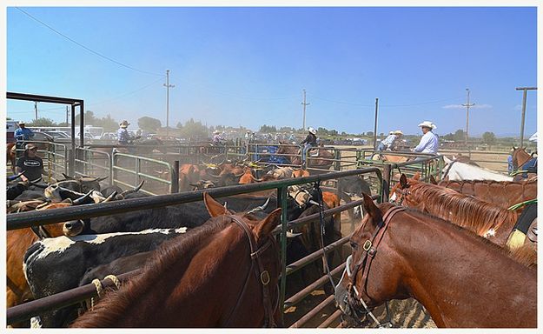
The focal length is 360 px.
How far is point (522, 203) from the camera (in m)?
2.848
